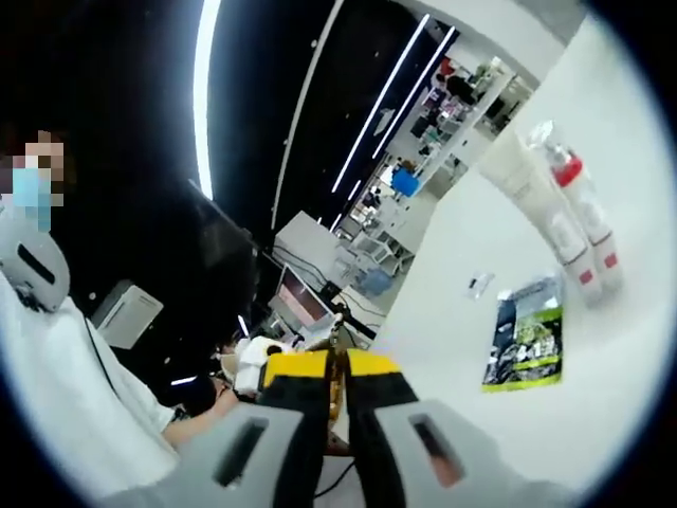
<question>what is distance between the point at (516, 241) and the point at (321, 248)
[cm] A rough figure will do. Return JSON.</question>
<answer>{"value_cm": 470}</answer>
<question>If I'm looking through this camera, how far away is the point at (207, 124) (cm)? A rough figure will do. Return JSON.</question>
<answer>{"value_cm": 143}</answer>
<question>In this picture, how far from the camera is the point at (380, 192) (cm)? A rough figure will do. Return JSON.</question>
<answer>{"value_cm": 563}</answer>
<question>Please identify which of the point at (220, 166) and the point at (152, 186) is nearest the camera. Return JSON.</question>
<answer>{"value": "point at (152, 186)"}</answer>
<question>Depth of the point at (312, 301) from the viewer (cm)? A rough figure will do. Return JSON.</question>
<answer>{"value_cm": 74}</answer>
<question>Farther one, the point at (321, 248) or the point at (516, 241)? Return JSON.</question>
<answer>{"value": "point at (321, 248)"}</answer>
